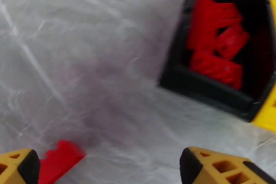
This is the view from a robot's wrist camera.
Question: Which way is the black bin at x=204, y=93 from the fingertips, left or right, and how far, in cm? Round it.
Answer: Something like 9 cm to the right.

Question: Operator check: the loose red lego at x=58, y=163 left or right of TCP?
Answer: For the loose red lego at x=58, y=163, it's left.

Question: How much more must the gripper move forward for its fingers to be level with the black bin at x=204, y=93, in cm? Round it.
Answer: 7 cm or so.

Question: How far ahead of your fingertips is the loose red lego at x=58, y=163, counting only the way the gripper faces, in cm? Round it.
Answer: 3 cm.

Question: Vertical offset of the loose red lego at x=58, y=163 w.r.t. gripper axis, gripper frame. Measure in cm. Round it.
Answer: Offset is 6 cm down.

